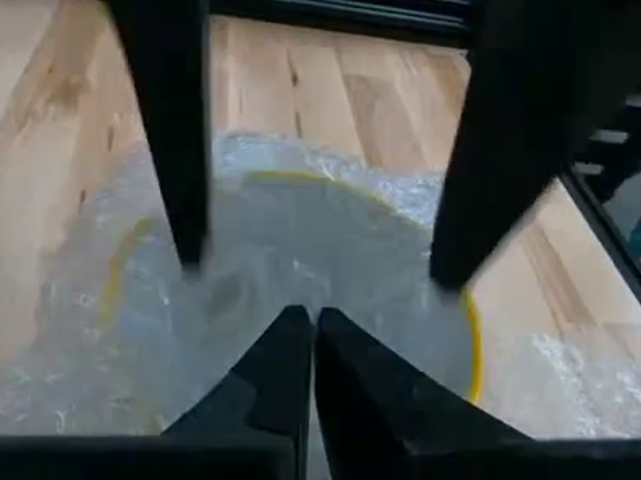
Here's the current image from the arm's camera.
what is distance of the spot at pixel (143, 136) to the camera The camera is 301 mm from the spot at pixel (143, 136).
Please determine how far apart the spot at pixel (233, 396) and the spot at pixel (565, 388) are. My estimate is 226 mm.
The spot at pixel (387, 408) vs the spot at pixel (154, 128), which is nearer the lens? The spot at pixel (387, 408), I think.
